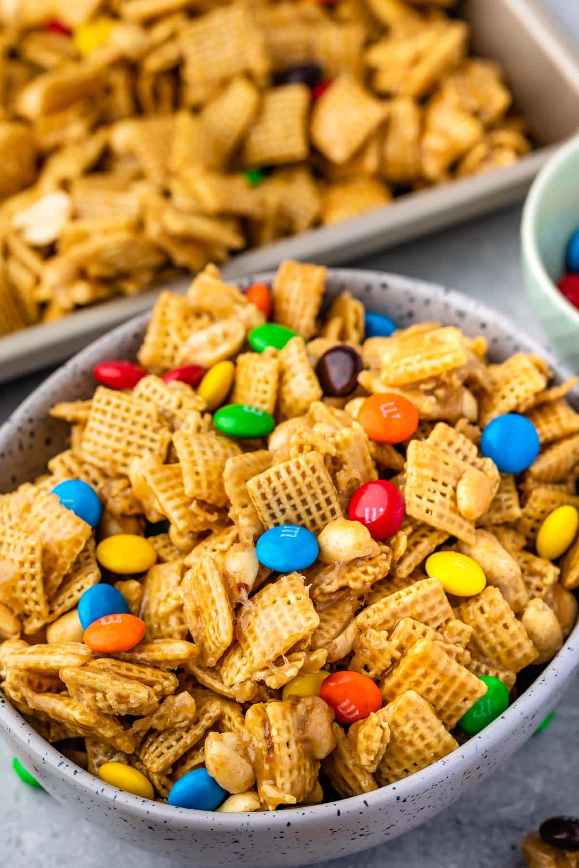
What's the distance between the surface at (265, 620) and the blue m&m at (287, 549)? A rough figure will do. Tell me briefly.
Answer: approx 16 millimetres
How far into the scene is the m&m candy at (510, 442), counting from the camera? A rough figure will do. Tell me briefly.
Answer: About 311 millimetres from the camera.
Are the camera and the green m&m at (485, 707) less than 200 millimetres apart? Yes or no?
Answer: No.
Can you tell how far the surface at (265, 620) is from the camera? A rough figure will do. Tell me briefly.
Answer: Roughly 283 millimetres.
